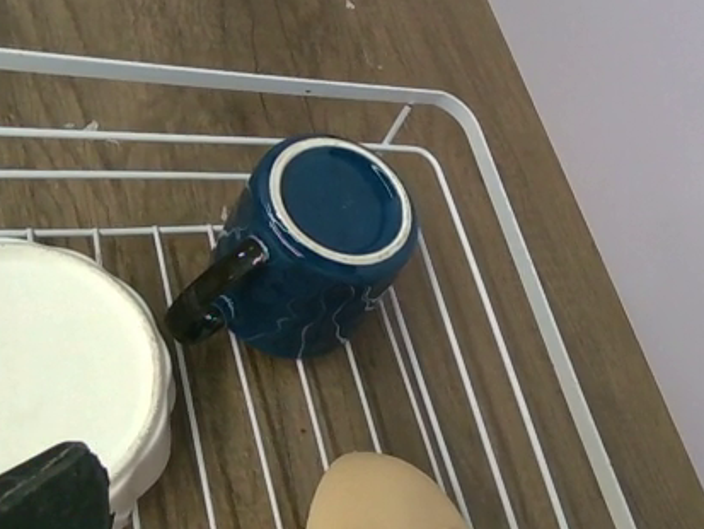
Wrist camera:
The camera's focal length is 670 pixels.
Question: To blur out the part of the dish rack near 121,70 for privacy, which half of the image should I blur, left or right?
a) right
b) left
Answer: b

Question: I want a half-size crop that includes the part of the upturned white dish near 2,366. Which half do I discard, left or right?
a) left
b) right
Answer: b

